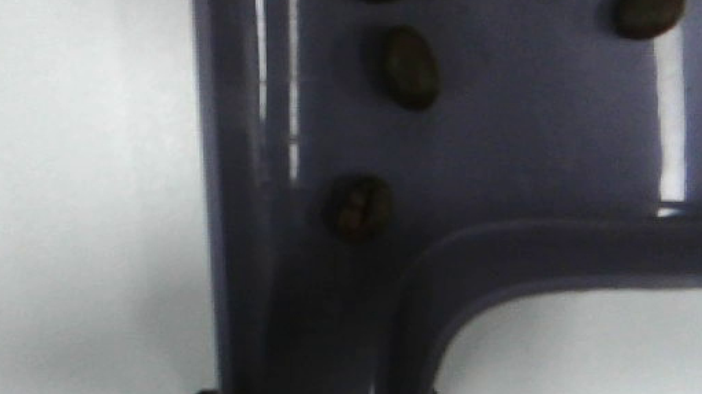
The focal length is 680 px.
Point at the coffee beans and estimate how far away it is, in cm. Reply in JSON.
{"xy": [410, 67], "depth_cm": 9.9}
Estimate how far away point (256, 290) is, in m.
0.115
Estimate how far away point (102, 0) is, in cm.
11.7
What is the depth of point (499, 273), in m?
0.116
